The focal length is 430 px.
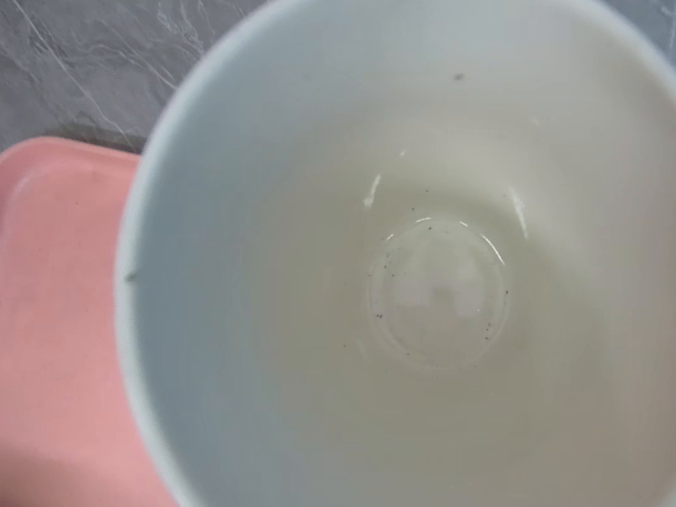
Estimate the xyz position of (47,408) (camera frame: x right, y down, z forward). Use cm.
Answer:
(-12.8, 6.7, 23.0)

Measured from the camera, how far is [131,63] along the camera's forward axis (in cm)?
24.4

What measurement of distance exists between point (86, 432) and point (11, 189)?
0.372ft

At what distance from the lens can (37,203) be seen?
9.61 inches

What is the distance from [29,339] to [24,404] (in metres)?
0.028

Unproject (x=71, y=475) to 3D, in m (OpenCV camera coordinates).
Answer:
(-0.115, 0.094, 0.223)

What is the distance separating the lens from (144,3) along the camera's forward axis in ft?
0.808

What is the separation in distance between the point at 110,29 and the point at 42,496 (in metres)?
0.209

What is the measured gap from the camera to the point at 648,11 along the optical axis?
0.174m

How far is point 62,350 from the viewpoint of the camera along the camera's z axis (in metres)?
0.231

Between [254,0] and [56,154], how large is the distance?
0.115 metres

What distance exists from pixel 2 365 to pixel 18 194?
0.076m

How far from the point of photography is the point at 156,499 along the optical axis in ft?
0.689

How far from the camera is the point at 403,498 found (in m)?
0.076

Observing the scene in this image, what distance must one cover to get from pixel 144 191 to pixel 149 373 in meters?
0.022

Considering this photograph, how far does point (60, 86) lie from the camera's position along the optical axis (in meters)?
0.253

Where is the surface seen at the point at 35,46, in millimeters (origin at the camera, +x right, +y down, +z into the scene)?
(-146, -97, 260)

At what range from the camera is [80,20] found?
0.255m
